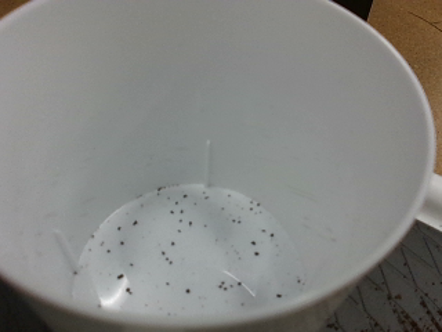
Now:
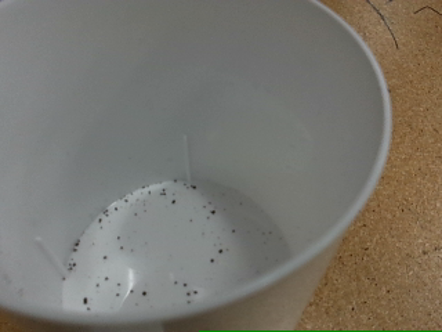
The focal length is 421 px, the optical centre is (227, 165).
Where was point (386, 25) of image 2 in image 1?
out of view
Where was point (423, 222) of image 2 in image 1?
out of view
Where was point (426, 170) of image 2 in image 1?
out of view
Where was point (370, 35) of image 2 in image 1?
out of view
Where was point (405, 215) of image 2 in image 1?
out of view
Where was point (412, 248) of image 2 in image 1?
out of view
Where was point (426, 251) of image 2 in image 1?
out of view
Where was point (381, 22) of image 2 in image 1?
out of view
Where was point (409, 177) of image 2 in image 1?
out of view
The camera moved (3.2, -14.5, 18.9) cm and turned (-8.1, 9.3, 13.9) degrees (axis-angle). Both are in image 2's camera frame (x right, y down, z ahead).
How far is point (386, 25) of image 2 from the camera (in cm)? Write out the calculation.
Match in image 1: out of view, so can't triangulate
Estimated depth ≈ 36.5 cm
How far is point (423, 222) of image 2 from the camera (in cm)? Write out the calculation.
Match in image 1: out of view, so can't triangulate
Estimated depth ≈ 25.6 cm
